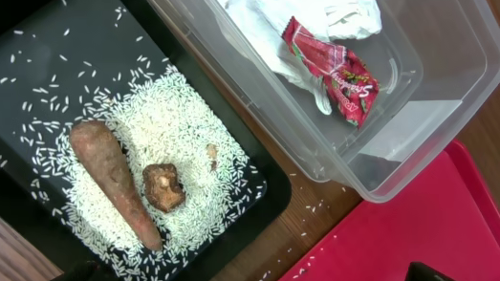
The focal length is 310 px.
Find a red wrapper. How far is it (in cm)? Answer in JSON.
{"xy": [333, 63], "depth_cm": 29.7}
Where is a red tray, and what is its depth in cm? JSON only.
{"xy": [439, 227], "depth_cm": 39.3}
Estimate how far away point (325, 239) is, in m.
0.346
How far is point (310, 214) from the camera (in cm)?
34.1
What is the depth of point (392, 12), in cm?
32.5
